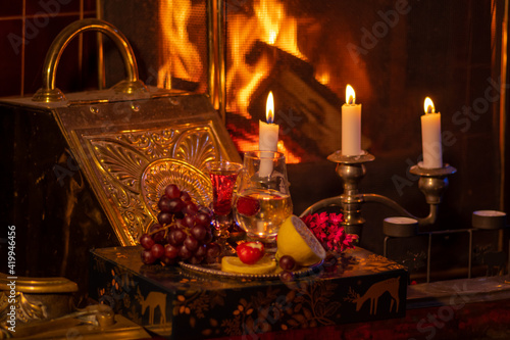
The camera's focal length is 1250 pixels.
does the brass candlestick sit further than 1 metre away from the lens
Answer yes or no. Yes.
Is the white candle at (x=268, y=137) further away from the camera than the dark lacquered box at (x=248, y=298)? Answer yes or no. Yes.
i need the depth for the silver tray 1.45 metres, roughly.
